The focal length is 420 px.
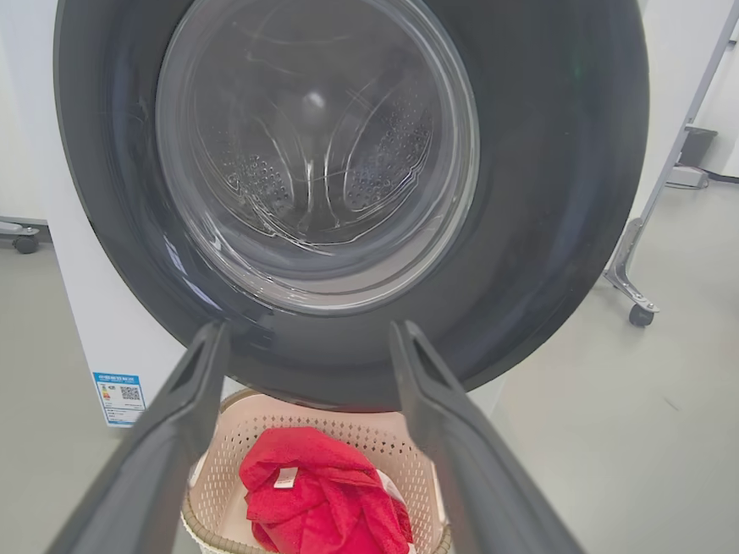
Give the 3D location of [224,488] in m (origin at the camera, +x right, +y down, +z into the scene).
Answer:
(-0.182, 0.271, 0.496)

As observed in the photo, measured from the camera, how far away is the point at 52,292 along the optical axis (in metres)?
0.795

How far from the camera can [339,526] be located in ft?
1.505

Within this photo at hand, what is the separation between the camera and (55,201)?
1.371ft

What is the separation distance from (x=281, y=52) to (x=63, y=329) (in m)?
0.667

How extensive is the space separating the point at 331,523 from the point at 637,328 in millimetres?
1175

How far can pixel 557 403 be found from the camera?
91.0 centimetres

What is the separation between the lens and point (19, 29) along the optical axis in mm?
331

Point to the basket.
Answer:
[234,439]

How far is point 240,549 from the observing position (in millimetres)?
347

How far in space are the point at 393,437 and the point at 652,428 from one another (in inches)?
26.38

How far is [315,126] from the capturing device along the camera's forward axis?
44.7cm

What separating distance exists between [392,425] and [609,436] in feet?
1.816

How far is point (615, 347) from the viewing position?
1182 mm

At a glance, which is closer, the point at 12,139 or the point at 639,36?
the point at 639,36

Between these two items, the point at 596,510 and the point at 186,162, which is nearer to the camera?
the point at 186,162

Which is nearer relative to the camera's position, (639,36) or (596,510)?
(639,36)

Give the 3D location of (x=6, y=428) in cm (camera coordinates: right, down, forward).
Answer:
(-52.5, 22.2, 51.0)
